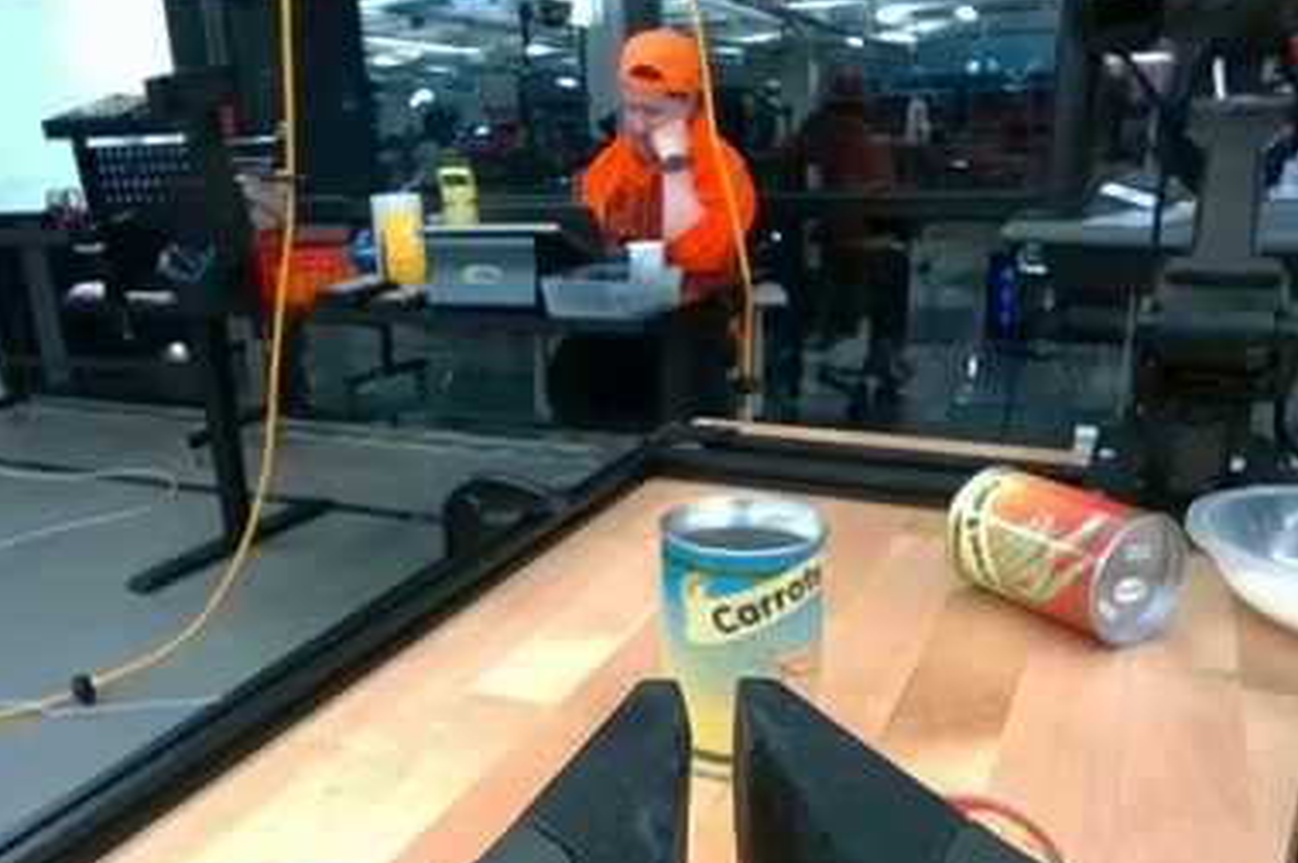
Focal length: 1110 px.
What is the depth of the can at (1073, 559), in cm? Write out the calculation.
Physical size ≈ 11.6 cm
Opposite edges: (950, 520), (1175, 592)
Size in the image = √((1175 − 950)² + (592 − 520)²) = 236 px
Depth = focal length × physical size / size in the image = 1110 × 11.6 / 236 = 54.6 cm
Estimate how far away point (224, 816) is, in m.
0.429
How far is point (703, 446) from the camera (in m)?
0.871
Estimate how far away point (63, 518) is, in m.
3.427
